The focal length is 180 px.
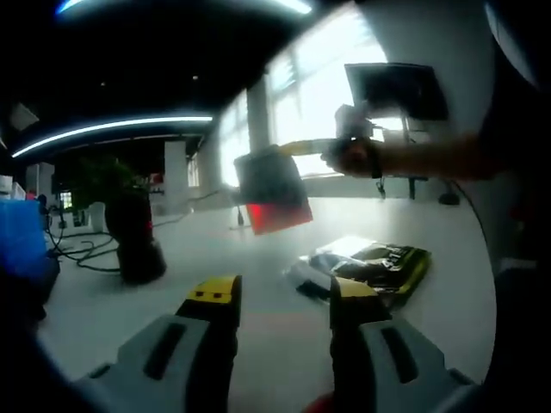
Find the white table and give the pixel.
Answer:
(258, 345)

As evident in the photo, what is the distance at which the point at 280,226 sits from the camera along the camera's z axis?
32.7cm

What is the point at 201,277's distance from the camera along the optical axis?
0.264 metres

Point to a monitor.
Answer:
(395, 90)

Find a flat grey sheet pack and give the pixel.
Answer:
(271, 188)

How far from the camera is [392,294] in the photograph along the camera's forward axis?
0.505 ft

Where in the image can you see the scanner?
(135,240)
